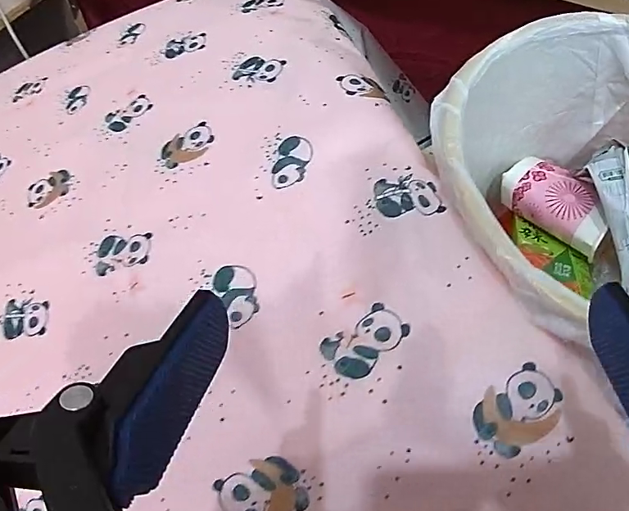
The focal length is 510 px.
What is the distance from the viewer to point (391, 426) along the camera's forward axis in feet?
0.595

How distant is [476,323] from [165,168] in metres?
0.192

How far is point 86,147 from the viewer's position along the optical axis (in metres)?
0.309

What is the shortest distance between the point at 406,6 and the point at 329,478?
404 millimetres

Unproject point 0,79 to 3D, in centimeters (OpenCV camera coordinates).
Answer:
(-30.9, -14.4, 39.5)

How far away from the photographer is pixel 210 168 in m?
0.277

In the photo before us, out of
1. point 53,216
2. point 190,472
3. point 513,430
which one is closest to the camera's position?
point 513,430

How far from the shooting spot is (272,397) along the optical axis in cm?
19.9

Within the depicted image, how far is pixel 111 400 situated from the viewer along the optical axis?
0.082 meters

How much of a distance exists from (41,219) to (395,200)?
0.705 ft

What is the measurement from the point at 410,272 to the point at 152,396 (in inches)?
5.76

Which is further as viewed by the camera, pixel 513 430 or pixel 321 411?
pixel 321 411

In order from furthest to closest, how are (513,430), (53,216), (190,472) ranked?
(53,216)
(190,472)
(513,430)

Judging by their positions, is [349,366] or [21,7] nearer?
[349,366]

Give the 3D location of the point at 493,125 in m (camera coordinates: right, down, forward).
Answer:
(0.114, -0.081, 0.299)

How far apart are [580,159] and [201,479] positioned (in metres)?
0.356

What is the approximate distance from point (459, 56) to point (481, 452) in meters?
0.417

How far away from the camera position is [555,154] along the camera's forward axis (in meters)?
0.362

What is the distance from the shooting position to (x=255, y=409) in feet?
0.648

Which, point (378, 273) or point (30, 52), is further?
point (30, 52)

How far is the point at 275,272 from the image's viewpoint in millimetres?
233

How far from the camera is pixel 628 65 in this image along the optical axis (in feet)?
0.939

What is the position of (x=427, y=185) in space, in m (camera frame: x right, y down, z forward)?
(0.055, -0.034, 0.239)
